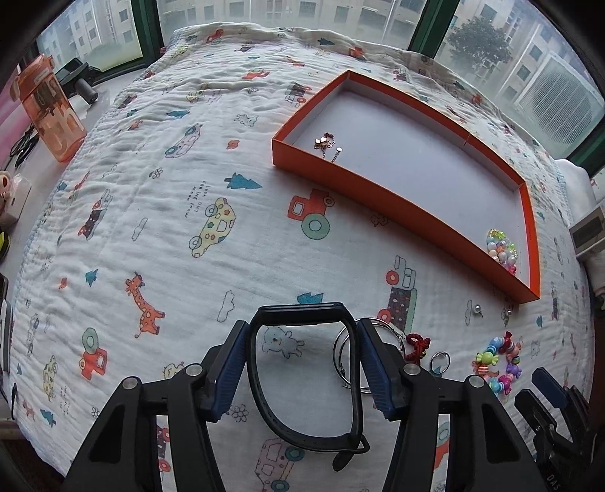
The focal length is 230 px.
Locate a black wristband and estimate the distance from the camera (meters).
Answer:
(303,378), 0.135 meters

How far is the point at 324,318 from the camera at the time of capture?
10.9 centimetres

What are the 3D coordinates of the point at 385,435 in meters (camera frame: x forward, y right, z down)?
(0.124, 0.058, 0.121)

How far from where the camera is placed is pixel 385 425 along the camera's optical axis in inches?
4.99

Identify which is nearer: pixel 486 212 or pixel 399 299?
pixel 399 299

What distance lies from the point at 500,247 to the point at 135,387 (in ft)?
0.991

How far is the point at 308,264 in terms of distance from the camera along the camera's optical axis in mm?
163

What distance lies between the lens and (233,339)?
9.6 centimetres

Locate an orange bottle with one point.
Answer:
(49,110)

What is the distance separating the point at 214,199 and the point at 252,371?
5.26 inches

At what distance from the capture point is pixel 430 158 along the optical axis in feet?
0.716

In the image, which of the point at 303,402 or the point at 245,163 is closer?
the point at 303,402

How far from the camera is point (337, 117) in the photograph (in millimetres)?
222

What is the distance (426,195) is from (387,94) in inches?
6.34

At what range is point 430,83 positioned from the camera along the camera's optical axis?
0.285 m

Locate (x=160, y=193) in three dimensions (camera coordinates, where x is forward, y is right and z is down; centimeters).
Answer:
(17.2, -12.7, -6.2)

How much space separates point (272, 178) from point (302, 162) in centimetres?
3.0

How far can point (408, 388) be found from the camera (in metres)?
0.068

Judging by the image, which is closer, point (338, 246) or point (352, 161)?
point (338, 246)
